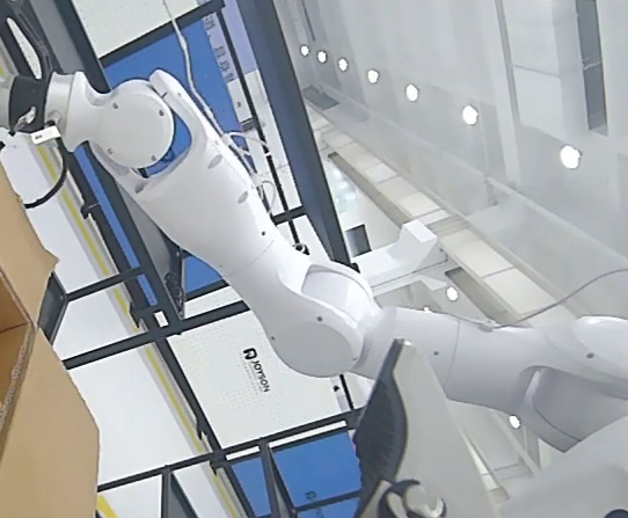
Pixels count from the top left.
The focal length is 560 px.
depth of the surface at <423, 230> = 617 centimeters.
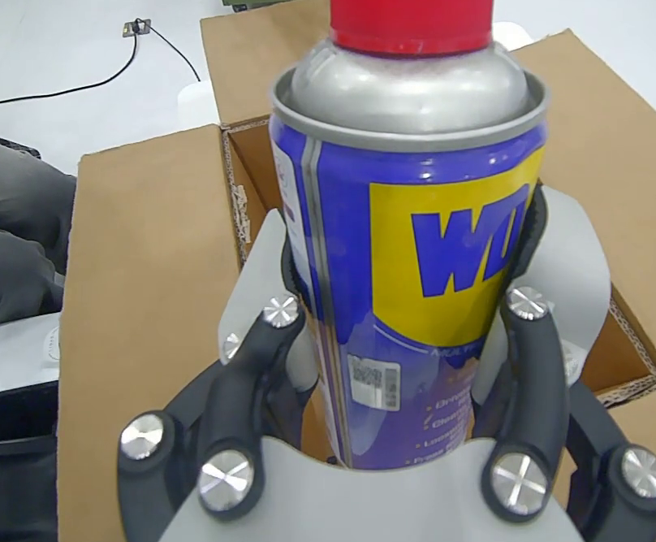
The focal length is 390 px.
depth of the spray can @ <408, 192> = 7 centimeters.
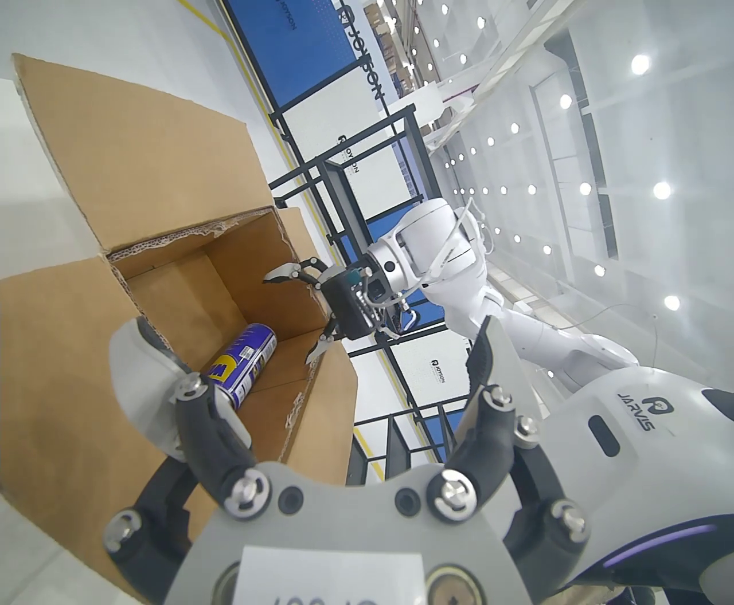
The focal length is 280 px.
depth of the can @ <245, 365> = 39 centimeters.
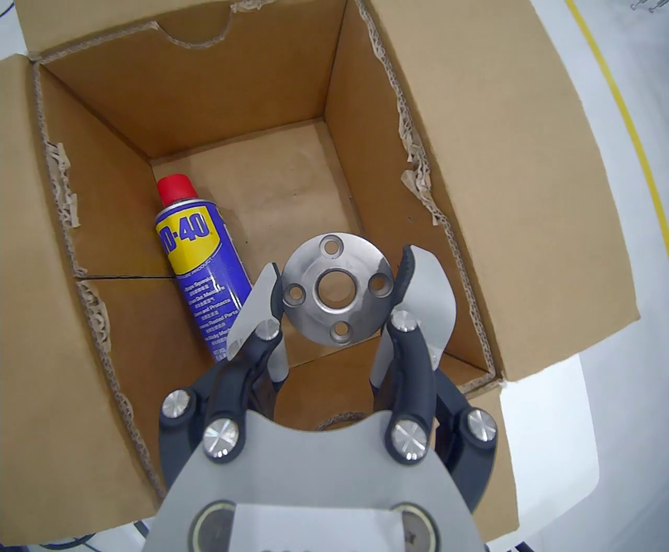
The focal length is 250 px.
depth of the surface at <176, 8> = 14 centimeters.
